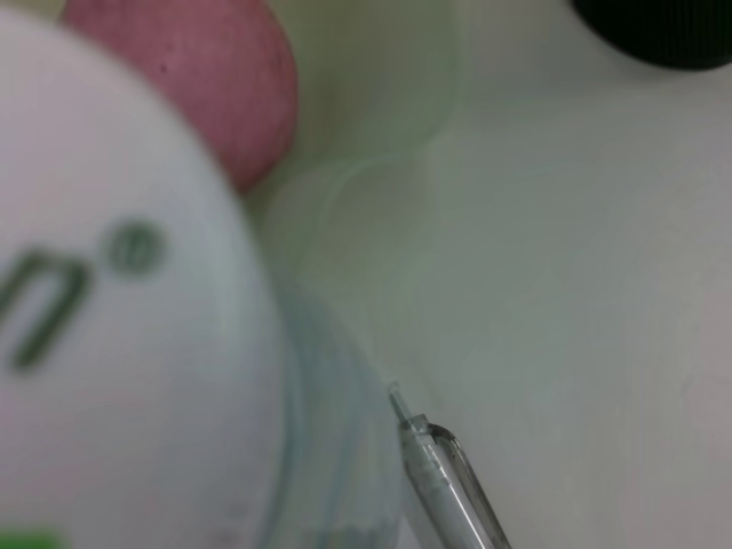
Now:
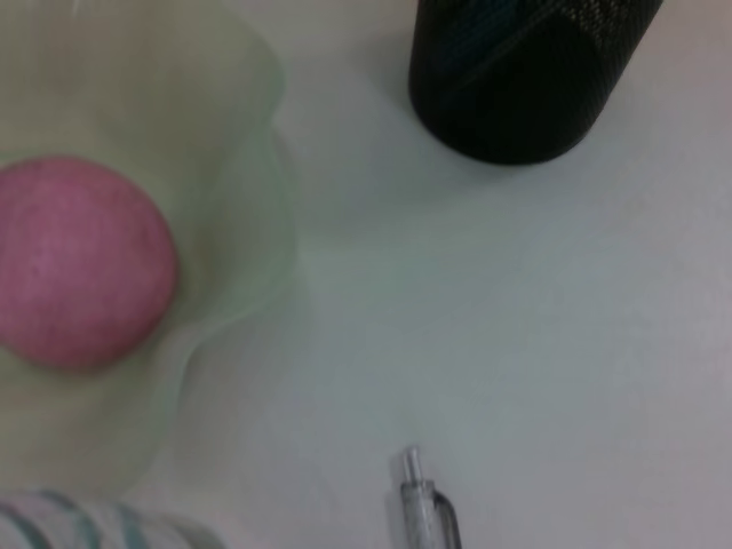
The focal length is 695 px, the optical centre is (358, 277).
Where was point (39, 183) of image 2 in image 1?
out of view
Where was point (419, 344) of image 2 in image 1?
[547, 245]
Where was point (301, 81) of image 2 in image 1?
out of view
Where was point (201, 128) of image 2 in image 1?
out of view
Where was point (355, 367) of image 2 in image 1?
[473, 258]
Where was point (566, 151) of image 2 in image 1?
[730, 65]
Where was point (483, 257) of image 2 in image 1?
[627, 163]
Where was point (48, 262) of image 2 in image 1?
[178, 61]
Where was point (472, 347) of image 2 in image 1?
[607, 257]
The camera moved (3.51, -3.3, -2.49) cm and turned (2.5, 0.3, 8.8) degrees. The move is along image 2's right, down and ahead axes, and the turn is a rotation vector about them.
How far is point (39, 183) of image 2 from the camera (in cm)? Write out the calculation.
Same point in image 1: out of view, so can't triangulate
Depth by eye: about 20.3 cm
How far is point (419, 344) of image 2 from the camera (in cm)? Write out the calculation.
Same point in image 1: (547, 245)
Lens distortion: small
Without the rotation = (547, 245) rotated by (-2.5, -0.3, -8.8) degrees = (538, 247)
Disparity in x = 538 - 419 = 119 px
Pixels from centre = 538 - 358 = 180 px
Depth = (focal length * move right - pixels from centre * move ahead) / disparity = (695 * 3.51 - 180 * (-2.49)) / 119 = (2439.45 - (-448.2)) / 119 = 2887.65 / 119 = 24.3 cm
